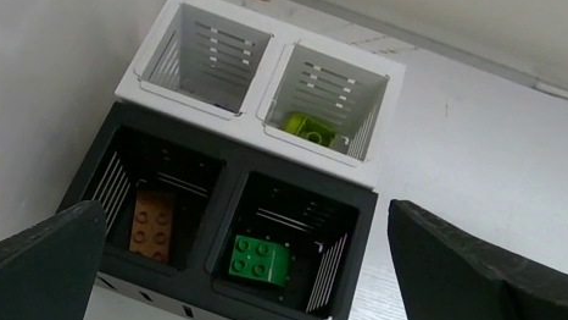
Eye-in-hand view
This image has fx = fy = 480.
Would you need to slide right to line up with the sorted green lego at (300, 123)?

Yep.

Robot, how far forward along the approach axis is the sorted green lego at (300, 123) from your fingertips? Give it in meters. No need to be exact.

Still 0.21 m.

